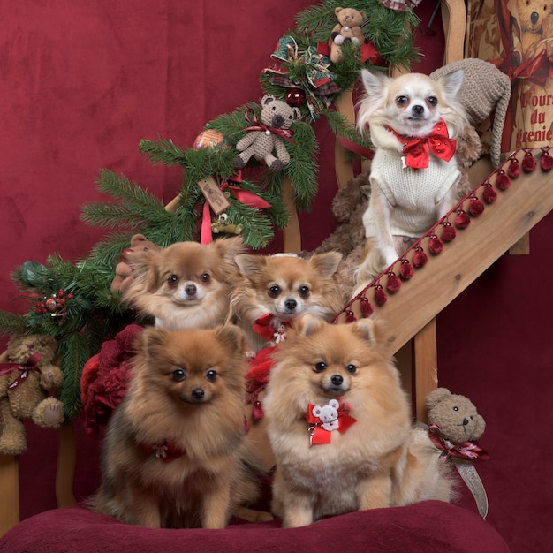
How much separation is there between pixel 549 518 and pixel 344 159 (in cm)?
178

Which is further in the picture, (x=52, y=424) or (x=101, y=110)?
(x=101, y=110)

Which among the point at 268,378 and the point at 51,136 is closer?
the point at 268,378

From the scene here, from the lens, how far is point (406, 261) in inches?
88.6

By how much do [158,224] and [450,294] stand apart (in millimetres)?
1039

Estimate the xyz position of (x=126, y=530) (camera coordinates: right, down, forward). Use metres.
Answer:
(-0.33, 0.55, 1.59)

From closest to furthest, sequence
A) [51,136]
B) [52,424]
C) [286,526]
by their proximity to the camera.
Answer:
[286,526], [52,424], [51,136]

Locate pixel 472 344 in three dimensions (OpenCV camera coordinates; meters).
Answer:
(0.88, 0.30, 3.29)

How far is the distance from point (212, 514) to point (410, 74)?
152 centimetres

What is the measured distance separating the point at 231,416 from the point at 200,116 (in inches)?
68.3

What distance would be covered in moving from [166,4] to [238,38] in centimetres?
33

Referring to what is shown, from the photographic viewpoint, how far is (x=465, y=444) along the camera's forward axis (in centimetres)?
225

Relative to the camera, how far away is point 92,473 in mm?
3123

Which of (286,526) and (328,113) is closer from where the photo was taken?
(286,526)

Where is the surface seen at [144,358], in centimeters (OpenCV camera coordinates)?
(-31, 19, 172)

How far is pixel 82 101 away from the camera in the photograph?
3.07 metres

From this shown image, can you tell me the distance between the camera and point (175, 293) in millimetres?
2107

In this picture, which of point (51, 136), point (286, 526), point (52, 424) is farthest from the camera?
point (51, 136)

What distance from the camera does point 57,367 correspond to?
2.50 meters

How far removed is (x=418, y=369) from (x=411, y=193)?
574 mm

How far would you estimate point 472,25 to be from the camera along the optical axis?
2.93 m

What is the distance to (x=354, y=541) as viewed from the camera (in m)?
1.55

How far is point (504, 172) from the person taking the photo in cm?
231
